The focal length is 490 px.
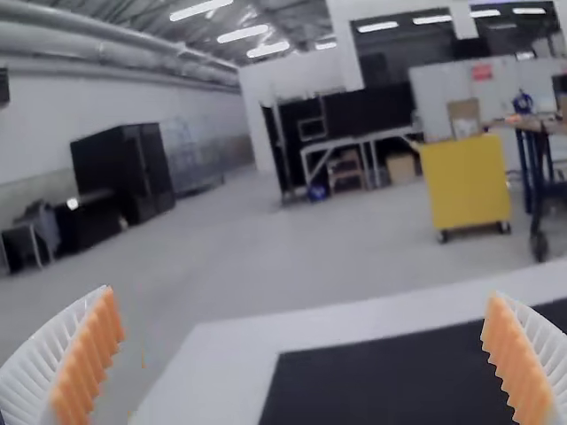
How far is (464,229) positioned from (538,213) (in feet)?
2.449

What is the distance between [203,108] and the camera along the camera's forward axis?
32.410ft

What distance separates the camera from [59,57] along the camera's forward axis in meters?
6.380

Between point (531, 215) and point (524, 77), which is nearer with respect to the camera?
point (531, 215)

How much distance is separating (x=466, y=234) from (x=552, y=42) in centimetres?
488.6

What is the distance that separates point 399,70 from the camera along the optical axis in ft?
24.887

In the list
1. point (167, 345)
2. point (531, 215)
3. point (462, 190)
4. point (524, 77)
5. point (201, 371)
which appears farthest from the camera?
point (524, 77)

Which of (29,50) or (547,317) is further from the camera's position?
(29,50)

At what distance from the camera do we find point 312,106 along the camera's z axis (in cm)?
747.2

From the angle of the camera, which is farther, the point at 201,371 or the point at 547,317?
the point at 201,371

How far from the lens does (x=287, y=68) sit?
8.626 meters

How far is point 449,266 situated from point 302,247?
5.546 feet

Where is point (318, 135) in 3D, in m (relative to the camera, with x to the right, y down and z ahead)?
(0.199, -1.341, 7.520)

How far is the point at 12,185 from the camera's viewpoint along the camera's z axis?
5.562 meters

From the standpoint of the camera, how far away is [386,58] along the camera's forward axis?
7.604 m

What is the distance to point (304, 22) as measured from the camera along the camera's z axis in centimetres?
968.8

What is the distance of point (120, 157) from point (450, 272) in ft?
17.469

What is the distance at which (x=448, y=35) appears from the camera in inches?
286.03

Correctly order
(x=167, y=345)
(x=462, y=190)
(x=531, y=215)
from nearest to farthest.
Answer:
1. (x=167, y=345)
2. (x=462, y=190)
3. (x=531, y=215)

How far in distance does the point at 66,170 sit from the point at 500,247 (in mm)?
6072

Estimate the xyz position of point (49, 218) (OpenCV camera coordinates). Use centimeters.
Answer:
(-360.1, -4.5, 599.5)

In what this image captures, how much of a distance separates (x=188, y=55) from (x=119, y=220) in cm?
422.9

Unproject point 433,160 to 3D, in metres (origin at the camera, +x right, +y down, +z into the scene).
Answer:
(1.055, -0.500, 3.896)
